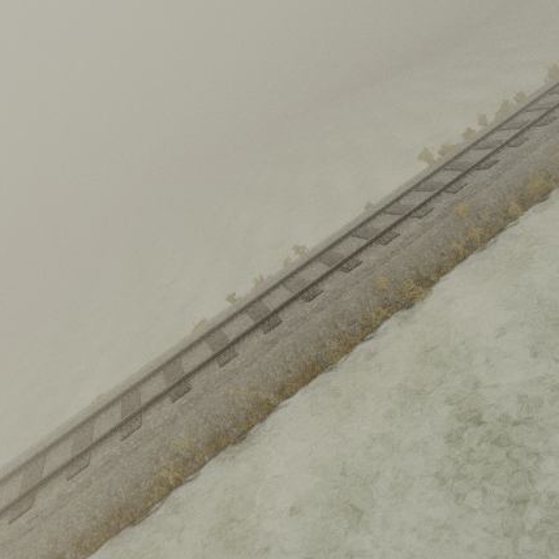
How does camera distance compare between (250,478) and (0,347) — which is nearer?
(250,478)

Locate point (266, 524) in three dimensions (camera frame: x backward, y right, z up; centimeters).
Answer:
(-779, -22, -459)

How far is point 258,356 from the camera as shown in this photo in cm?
1064

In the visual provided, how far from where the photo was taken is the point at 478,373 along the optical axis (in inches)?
308

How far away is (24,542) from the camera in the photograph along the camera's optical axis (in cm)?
947

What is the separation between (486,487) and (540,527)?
0.90 meters

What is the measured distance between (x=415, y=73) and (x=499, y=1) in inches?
1040

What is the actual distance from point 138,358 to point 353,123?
30.1m

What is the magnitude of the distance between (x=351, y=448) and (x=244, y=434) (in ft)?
8.42

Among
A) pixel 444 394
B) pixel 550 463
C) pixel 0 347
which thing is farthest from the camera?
pixel 0 347

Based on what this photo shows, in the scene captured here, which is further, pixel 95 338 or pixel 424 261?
pixel 95 338

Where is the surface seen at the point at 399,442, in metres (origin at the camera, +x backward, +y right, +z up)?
(-7.61, 2.28, -3.09)

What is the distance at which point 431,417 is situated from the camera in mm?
7632

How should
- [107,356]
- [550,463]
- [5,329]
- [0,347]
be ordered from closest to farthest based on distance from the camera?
1. [550,463]
2. [107,356]
3. [0,347]
4. [5,329]

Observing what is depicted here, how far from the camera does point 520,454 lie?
6.11 metres

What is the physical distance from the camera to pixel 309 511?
24.6 ft
